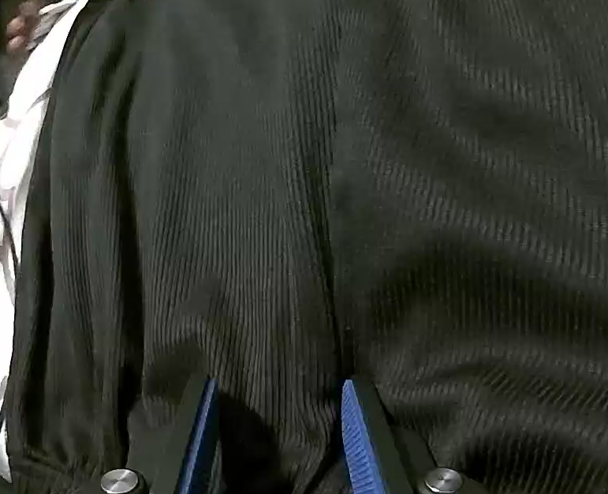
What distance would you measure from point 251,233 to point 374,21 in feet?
0.28

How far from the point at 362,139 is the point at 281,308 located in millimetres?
55

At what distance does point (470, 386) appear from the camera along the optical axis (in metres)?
0.11

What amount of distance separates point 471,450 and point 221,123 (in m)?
0.14

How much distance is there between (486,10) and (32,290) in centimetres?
21.9

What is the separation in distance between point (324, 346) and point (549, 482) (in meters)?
0.07

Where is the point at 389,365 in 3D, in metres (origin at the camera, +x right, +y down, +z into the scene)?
(0.023, 0.031, 0.125)

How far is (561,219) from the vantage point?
105 mm

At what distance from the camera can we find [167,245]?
6.78 inches

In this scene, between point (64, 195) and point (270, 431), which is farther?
point (64, 195)

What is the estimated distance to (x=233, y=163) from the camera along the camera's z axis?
17.0 cm

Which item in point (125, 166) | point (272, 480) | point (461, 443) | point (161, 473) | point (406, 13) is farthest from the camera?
point (125, 166)

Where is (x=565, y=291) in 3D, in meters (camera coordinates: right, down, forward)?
(0.059, 0.010, 0.099)

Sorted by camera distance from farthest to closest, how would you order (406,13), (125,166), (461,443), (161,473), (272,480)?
(125,166)
(406,13)
(272,480)
(461,443)
(161,473)

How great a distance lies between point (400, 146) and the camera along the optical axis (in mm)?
135

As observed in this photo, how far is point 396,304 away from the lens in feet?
0.41

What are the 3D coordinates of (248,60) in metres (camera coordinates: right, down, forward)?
(-0.022, -0.075, 0.186)

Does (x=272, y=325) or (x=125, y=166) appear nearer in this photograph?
(x=272, y=325)

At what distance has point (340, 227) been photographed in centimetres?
14.1

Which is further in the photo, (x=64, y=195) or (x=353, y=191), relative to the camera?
(x=64, y=195)

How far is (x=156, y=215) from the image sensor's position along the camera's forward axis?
18.0 centimetres

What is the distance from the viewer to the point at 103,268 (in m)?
0.18

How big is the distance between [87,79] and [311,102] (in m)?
0.15
